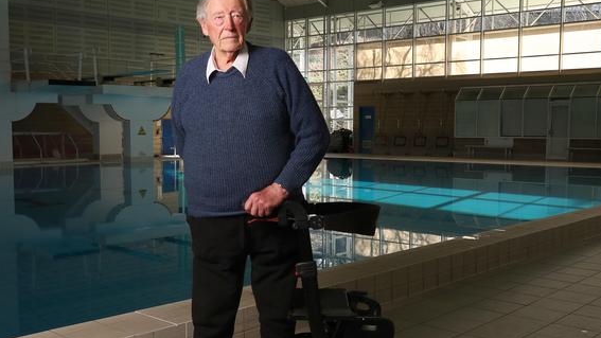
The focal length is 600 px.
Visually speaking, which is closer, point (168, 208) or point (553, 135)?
point (168, 208)

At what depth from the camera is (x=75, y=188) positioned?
12.2 meters

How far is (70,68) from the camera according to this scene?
67.1ft

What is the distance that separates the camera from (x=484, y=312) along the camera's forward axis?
11.5 ft

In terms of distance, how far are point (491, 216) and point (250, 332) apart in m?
6.05

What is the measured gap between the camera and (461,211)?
29.0 ft

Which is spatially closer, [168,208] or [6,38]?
[168,208]

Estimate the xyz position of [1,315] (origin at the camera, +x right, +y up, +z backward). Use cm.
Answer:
(-200, -98, -409)

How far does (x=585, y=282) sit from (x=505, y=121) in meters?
17.8

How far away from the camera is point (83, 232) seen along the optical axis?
726cm

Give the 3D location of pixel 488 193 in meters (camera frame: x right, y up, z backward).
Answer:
(3.42, -0.44, -10.99)

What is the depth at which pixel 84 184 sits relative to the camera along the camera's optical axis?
12770mm

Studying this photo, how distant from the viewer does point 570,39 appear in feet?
66.9

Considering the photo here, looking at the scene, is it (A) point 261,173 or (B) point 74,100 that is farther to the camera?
(B) point 74,100

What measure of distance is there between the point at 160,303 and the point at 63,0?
19655 millimetres

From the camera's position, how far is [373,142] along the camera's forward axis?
82.9 ft

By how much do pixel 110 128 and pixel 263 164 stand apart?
66.7ft

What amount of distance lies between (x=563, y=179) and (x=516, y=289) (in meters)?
10.7

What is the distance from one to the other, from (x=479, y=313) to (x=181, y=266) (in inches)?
116

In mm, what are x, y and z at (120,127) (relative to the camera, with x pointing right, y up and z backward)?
(-6335, 1456, -21334)

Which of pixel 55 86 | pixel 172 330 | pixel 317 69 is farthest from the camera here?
pixel 317 69

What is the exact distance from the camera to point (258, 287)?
1.89m

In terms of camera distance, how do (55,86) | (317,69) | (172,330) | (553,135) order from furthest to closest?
(317,69)
(553,135)
(55,86)
(172,330)
